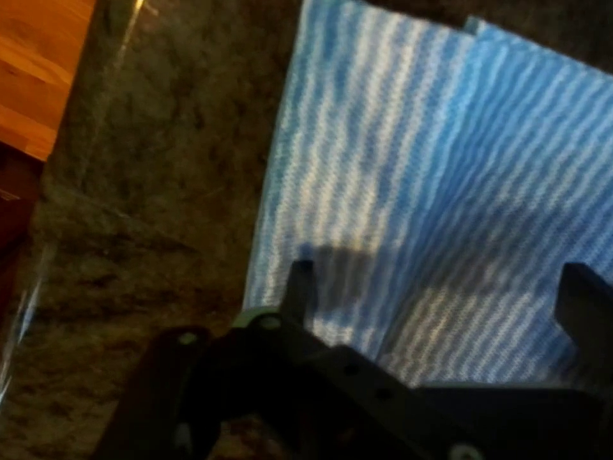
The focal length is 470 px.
What is the distance between the camera and the spot at pixel (64, 232)? In inches, please.
Answer:
7.5 inches
Give a pixel on the counter, and its distance along the optical axis in inches.
Answer:
(158, 160), 6.8 inches
What's nearer the camera in this picture, the spot at pixel (12, 36) or the spot at pixel (353, 229)?
Answer:
The spot at pixel (353, 229)
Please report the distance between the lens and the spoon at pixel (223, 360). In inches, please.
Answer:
This image doesn't seem to have a spoon in it.
